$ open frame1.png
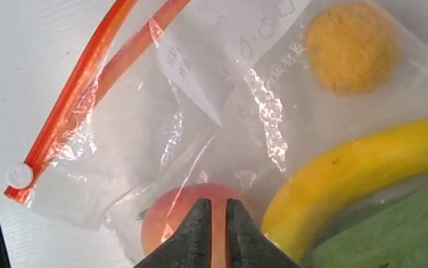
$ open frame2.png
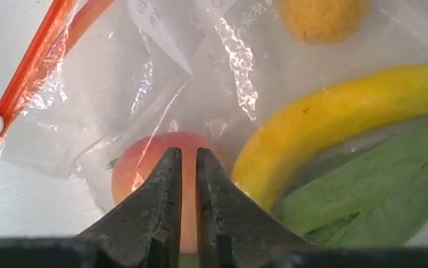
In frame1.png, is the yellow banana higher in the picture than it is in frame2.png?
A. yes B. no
B
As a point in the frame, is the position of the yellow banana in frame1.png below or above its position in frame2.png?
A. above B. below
B
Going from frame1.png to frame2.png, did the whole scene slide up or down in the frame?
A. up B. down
A
